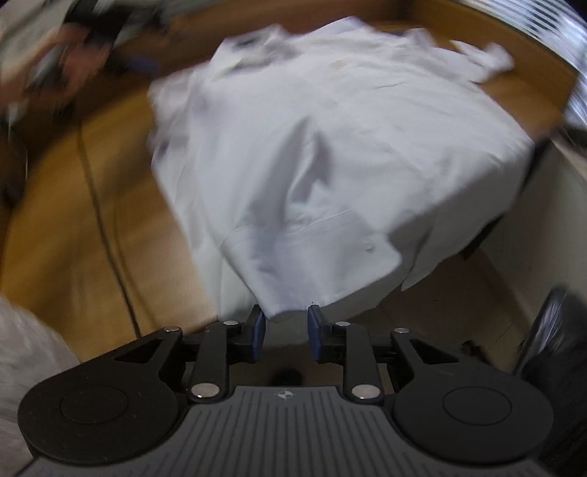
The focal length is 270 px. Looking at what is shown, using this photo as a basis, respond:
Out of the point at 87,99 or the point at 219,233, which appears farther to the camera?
the point at 87,99

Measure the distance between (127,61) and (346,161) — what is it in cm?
32.7

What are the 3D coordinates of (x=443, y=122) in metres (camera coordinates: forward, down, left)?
(0.284, -0.167, -0.206)

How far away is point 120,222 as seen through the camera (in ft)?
0.898

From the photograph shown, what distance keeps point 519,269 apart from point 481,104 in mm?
761

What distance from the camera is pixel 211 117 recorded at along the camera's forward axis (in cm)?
33.7

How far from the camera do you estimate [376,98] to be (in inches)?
12.63

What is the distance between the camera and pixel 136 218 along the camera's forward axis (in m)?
0.272

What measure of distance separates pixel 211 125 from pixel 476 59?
0.555 metres

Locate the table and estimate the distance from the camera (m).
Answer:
[73, 239], 0.277 m

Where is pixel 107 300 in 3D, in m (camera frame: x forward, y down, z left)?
(0.228, 0.049, 0.175)

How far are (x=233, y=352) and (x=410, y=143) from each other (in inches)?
11.14

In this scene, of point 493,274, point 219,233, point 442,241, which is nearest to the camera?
point 219,233

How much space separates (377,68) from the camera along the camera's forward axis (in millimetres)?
371

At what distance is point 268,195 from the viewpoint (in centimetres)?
22.5

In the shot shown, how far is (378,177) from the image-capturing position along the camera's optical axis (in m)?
0.249

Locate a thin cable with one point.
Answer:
[102, 228]

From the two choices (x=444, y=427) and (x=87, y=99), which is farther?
(x=87, y=99)

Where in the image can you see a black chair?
(558, 349)

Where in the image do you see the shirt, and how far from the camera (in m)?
(330, 147), 0.271 m

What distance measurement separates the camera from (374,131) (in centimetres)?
28.0

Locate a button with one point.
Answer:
[367, 247]
